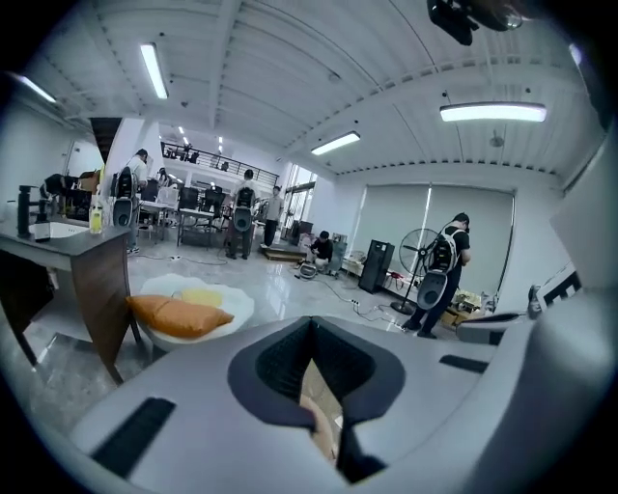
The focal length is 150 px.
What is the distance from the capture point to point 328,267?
143.56 inches

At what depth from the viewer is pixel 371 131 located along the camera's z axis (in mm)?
2030

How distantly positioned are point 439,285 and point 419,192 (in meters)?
2.36

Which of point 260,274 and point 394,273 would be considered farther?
point 394,273

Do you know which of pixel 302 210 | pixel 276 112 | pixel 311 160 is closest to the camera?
pixel 276 112

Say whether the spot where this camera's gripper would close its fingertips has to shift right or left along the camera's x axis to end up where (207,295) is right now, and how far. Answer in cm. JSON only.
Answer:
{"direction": "left", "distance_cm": 86.1}

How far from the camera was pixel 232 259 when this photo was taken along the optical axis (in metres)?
2.70

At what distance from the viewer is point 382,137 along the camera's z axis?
207.7 cm

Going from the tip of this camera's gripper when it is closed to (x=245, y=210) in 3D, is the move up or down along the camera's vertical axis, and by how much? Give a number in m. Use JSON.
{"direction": "up", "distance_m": 0.688}

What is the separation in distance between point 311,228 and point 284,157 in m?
2.32

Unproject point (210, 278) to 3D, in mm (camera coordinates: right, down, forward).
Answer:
(-1312, 435, 1734)

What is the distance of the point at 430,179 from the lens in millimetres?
2284

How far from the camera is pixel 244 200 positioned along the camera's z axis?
245.2 cm

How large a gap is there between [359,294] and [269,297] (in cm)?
162.8

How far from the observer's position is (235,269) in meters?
2.26

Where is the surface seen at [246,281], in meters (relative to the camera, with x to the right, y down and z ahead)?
(-0.886, 0.506, 1.979)

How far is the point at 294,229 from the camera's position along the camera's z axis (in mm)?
4850

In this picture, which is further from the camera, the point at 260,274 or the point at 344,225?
the point at 344,225

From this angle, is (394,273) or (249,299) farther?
(394,273)

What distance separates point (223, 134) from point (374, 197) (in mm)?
4002

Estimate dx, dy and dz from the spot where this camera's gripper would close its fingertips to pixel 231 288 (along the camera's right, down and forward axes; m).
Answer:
(-0.760, 0.366, 1.190)

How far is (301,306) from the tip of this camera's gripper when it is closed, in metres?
1.76

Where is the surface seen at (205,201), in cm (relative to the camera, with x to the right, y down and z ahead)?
(-249.7, -109.5, 302.7)

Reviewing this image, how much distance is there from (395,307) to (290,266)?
224.4 cm

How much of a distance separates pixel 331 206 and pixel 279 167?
3.29 m

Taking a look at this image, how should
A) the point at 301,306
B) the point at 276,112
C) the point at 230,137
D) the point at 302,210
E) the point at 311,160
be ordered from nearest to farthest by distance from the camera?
the point at 301,306
the point at 276,112
the point at 230,137
the point at 311,160
the point at 302,210

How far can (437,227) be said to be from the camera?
2344 mm
